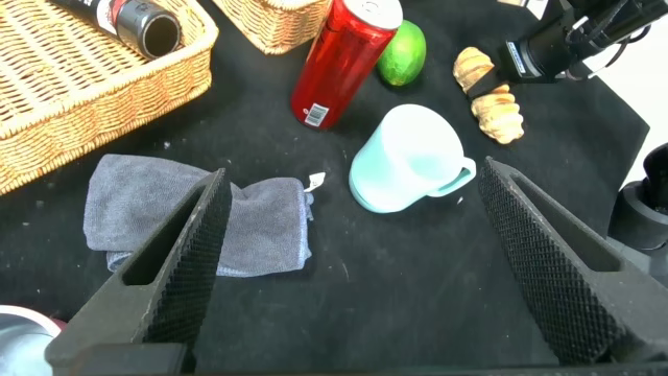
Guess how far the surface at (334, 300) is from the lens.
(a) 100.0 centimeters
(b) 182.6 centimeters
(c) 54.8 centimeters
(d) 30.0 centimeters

(d) 30.0 centimeters

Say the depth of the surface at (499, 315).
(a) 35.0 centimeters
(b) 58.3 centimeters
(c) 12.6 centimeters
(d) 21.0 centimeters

(a) 35.0 centimeters

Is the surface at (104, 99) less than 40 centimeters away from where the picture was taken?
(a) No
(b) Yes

(b) Yes

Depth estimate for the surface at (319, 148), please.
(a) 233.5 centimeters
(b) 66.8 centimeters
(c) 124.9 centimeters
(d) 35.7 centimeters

(d) 35.7 centimeters

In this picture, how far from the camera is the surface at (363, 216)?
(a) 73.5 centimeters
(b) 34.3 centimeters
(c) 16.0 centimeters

(b) 34.3 centimeters

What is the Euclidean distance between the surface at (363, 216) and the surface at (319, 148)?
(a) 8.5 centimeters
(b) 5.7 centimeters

(a) 8.5 centimeters

